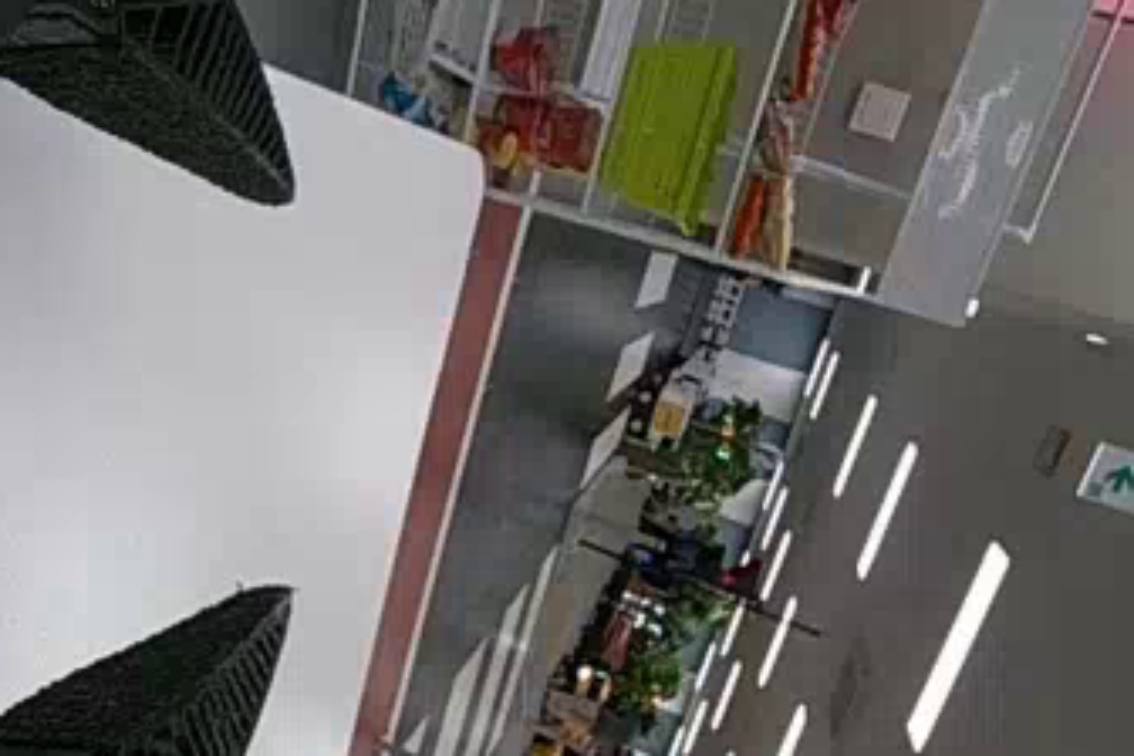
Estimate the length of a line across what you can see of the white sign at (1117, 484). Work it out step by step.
Actual span ≈ 21.9 cm
Edges: (1111, 505), (1129, 450)
Apparent span = √((1129 - 1111)² + (505 - 450)²) = 58 px
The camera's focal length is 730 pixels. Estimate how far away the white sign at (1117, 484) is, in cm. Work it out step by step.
Depth = focal length · actual span / apparent span = 730 · 21.9 / 58 = 275.6 cm
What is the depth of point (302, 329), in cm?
38.1
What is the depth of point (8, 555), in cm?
25.7
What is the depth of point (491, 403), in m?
3.546
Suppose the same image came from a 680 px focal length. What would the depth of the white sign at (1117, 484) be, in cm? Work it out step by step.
Depth = focal length · actual span / apparent span = 680 · 21.9 / 58 = 256.8 cm
